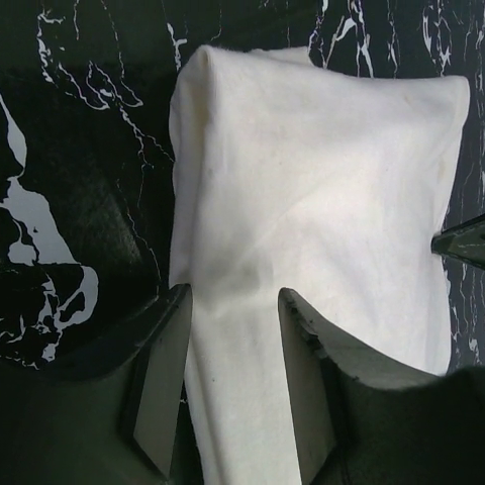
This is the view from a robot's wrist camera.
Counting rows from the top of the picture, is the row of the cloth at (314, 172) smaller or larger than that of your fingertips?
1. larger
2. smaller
2.
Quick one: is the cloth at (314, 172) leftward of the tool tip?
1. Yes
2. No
2.
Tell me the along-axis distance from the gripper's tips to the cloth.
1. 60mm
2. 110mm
1.
